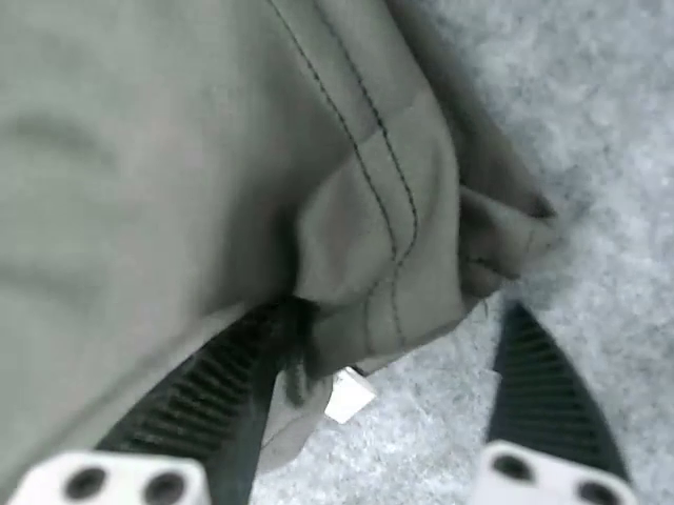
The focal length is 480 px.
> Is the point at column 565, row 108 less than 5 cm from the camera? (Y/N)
N.
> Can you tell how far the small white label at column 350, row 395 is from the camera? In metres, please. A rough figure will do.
0.13 m.
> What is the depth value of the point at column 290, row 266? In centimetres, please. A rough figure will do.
12 cm.
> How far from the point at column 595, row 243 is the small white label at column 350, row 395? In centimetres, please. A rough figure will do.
7 cm.
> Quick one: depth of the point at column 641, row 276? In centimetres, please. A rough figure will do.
11 cm.
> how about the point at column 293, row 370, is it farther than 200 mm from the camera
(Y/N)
N.
